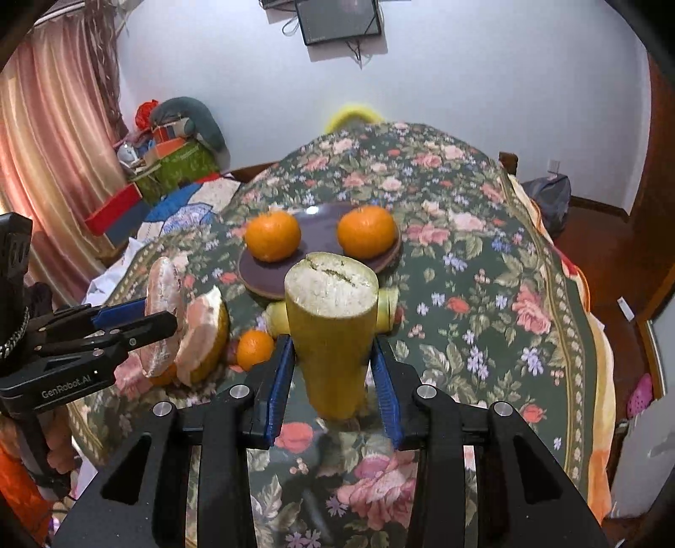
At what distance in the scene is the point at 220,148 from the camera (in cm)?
149.2

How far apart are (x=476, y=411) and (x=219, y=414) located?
0.079 metres

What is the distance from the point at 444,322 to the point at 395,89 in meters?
1.370

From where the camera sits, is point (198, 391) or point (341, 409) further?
point (198, 391)

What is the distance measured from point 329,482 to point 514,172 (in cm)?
95.8

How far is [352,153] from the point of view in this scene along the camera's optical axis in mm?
511

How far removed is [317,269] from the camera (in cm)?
9.7

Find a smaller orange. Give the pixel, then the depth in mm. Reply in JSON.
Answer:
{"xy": [254, 348], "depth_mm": 199}

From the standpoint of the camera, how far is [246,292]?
28.7 centimetres

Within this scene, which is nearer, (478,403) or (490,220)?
(478,403)

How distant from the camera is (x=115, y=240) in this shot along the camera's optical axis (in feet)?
2.731

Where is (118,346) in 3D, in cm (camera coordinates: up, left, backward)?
(-3.8, 11.9, -10.8)

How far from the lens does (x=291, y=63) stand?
1.057 m

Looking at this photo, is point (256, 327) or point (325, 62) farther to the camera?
point (325, 62)

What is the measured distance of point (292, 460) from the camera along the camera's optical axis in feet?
0.485

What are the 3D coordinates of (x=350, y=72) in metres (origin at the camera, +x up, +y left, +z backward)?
(1.093, -0.109, -1.052)

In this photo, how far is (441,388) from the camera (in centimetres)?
17.1

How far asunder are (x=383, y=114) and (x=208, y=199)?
100.6 centimetres
